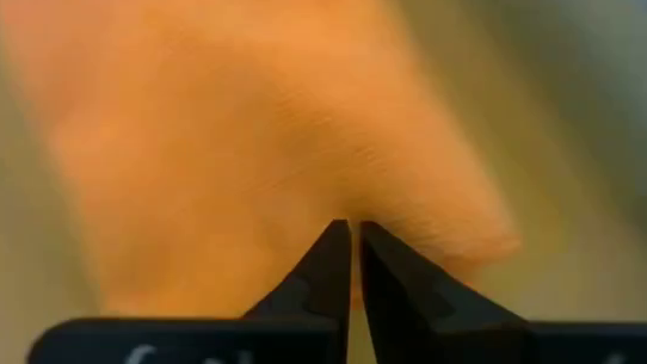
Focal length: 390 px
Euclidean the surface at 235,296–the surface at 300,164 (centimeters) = 5
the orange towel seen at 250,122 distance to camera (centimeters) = 13
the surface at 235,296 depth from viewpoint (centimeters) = 13
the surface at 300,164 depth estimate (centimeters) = 13
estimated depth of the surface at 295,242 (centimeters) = 14
